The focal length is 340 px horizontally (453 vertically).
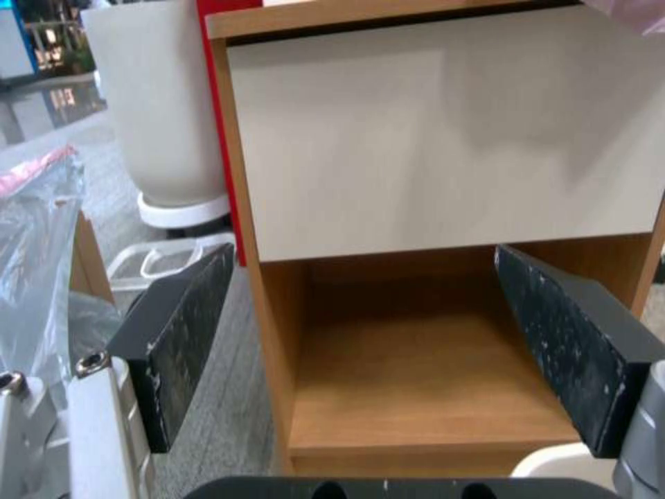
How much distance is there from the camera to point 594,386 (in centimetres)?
7.9

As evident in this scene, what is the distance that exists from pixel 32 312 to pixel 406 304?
0.55 metres

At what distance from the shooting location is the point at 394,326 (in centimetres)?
57.9

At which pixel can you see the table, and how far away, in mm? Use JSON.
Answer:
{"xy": [429, 154], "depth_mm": 284}

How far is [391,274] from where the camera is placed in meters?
0.68

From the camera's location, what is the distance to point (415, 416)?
17.67 inches

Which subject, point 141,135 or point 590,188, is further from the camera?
point 141,135

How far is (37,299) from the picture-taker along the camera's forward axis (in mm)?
436

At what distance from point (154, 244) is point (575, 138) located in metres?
1.04

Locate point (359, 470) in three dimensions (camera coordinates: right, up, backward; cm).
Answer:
(3.6, -21.7, -44.6)

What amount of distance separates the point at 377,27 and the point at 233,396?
0.52m

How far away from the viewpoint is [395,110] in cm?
27.1

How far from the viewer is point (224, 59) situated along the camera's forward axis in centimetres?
25.8

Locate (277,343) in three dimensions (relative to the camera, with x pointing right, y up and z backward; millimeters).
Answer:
(-64, -80, -393)

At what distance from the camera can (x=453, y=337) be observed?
54.6 cm

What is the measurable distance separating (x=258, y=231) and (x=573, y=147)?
276 millimetres

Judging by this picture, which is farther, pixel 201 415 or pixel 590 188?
pixel 201 415

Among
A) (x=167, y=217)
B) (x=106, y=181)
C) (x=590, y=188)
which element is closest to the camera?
(x=590, y=188)
